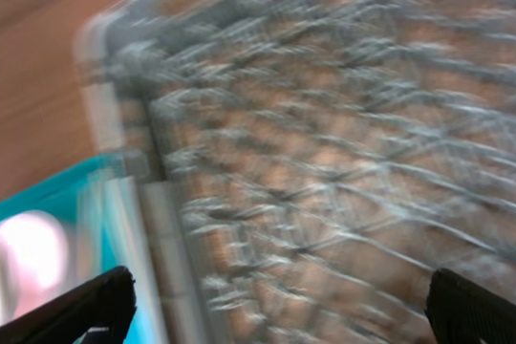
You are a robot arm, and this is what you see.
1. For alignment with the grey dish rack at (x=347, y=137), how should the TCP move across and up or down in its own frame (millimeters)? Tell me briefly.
Move the gripper 66 mm right and 27 mm down.
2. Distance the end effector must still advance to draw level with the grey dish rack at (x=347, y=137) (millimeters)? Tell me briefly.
Around 225 mm forward.
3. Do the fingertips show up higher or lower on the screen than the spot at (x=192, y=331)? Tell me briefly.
The fingertips are higher in the frame.
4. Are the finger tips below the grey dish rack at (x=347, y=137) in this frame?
Yes.
